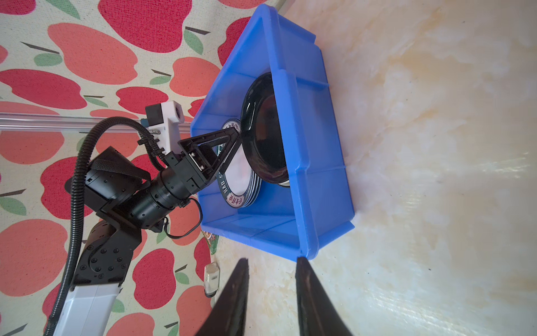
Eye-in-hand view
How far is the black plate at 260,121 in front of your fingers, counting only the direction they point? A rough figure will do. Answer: About 25cm.
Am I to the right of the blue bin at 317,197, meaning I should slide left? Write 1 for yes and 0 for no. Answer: 0
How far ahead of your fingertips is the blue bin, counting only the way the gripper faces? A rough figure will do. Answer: About 9cm.
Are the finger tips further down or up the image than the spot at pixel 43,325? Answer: Up.
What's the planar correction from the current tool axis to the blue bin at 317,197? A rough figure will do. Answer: Right by 5cm, down by 3cm.
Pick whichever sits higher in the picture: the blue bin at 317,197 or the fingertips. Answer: The blue bin at 317,197.
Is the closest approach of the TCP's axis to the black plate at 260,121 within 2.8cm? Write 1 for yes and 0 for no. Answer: 1
